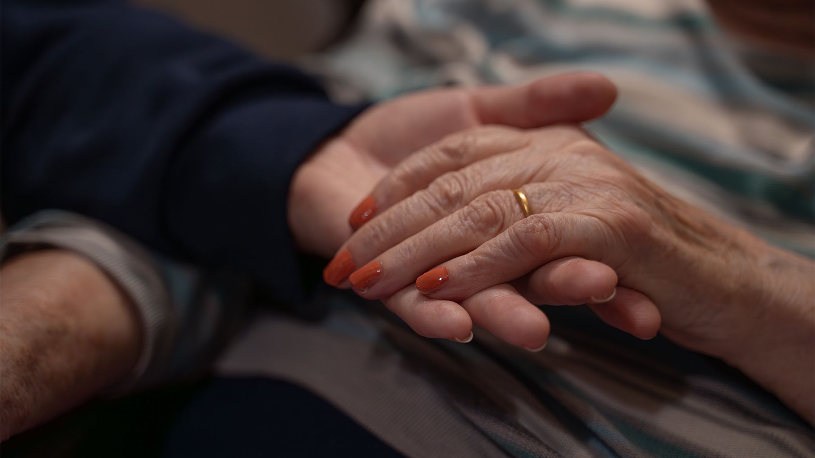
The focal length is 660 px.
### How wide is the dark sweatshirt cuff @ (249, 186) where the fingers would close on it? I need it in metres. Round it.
I'd put it at 0.09 m.

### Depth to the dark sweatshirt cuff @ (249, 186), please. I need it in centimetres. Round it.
The depth is 32 cm.

